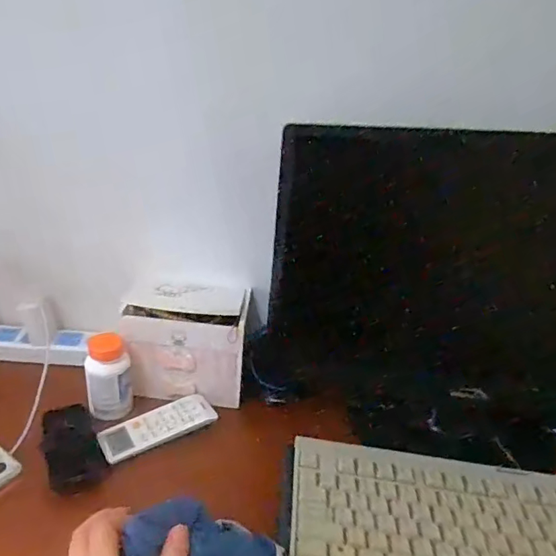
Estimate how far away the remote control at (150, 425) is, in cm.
56.7
